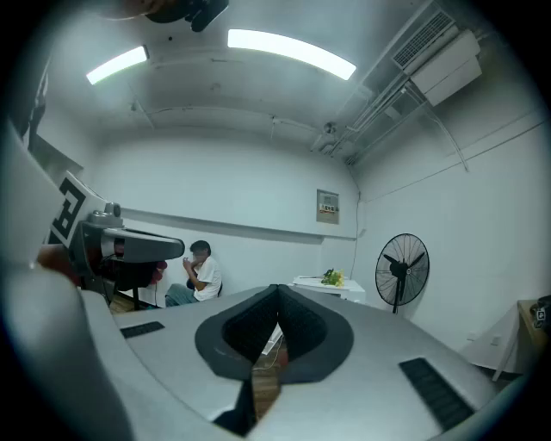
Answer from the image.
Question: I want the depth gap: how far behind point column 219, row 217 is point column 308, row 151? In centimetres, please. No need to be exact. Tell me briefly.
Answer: 55 cm more distance.

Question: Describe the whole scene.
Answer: A fisheye view shows a white-walled room with bright ceiling lights, seen past a grey gripper in the foreground. A person in a white top sits near the back wall, beside a white surface with something green and yellow on it. A large black fan stands on the right.

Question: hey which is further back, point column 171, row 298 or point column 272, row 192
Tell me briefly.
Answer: Farther: point column 272, row 192

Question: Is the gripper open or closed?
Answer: Mostly closed, tips together

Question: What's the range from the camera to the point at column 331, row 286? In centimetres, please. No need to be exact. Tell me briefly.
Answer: The depth is 72 cm.

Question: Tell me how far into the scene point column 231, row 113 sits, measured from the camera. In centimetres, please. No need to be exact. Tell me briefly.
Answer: Around 160 cm.

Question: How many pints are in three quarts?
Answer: Six pints

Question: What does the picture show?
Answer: It shows a wide-angle view from a gripper in a white room with a seated person and a black fan.

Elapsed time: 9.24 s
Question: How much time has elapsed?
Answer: The elapsed time is 9.24 s.

